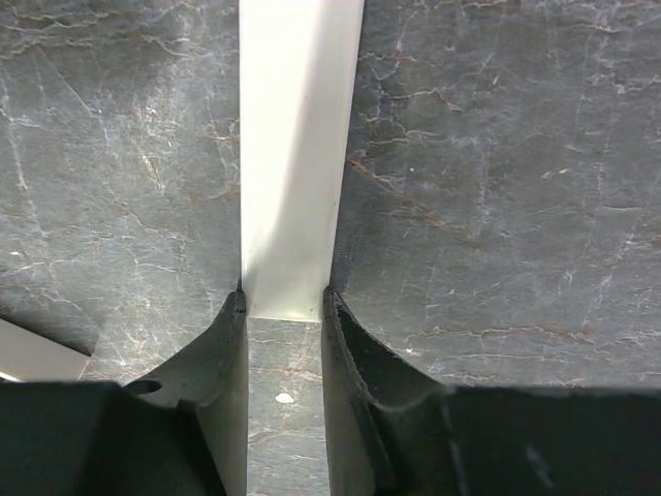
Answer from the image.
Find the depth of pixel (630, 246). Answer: Pixel (630, 246) lies at roughly 144mm from the camera.
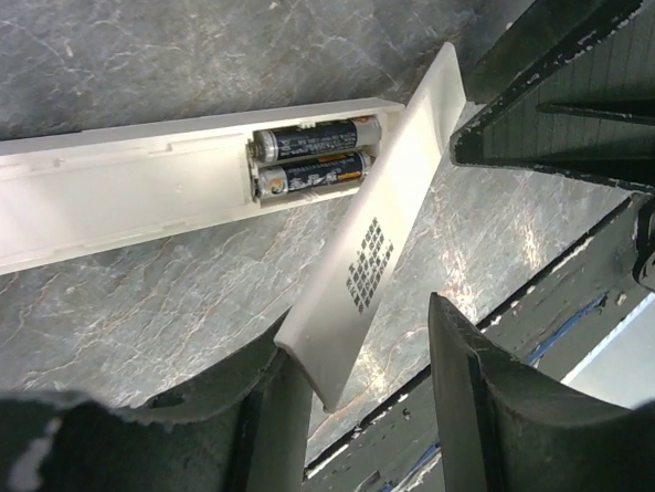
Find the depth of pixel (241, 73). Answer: Pixel (241, 73) lies at roughly 157mm from the camera.
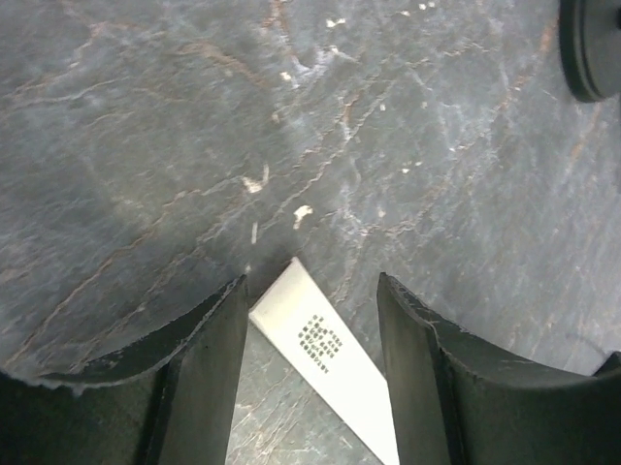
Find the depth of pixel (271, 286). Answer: Pixel (271, 286) lies at roughly 161mm from the camera.
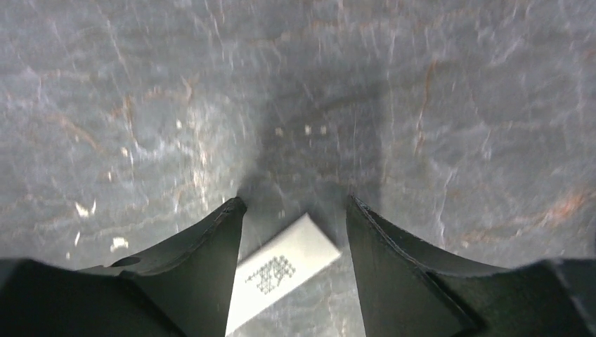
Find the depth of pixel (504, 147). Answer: Pixel (504, 147) lies at roughly 144mm from the camera.
